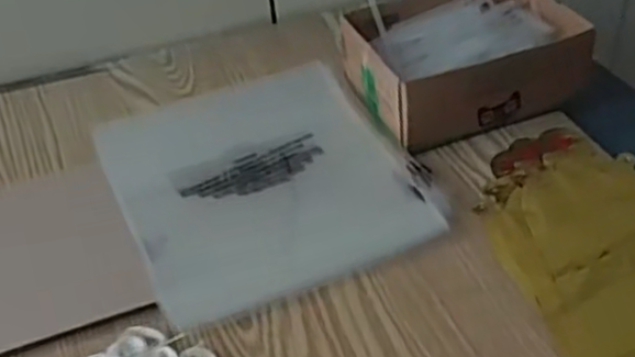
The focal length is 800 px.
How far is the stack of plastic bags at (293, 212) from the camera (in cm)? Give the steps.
Endpoints: (146, 273), (428, 173)
Physical size ~ 23.1 cm
Size in pixels = sqrt((428 - 146)**2 + (273 - 173)**2) = 299 px
Distance from the camera = focal length * physical size / size in pixels = 800 * 23.1 / 299 = 61.8 cm
